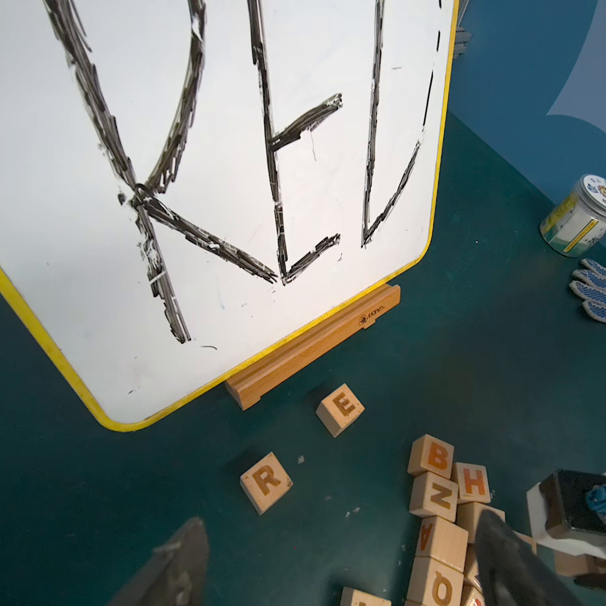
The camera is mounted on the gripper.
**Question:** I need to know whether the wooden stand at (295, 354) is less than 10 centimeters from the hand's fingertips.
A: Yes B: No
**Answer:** B

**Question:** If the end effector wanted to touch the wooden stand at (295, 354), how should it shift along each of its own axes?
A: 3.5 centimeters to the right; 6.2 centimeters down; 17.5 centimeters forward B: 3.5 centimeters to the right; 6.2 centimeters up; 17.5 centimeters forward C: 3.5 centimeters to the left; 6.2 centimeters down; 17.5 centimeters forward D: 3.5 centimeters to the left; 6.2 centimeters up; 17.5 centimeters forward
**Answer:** C

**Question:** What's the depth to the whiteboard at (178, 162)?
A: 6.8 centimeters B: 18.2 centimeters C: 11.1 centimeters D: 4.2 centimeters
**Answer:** B

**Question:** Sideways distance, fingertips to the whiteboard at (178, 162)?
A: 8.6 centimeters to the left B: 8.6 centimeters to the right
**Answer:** A

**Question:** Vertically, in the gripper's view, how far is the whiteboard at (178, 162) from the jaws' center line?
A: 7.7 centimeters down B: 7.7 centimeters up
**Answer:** B

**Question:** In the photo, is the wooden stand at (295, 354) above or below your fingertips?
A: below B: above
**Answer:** B

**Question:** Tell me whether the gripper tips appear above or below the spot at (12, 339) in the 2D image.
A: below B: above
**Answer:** A

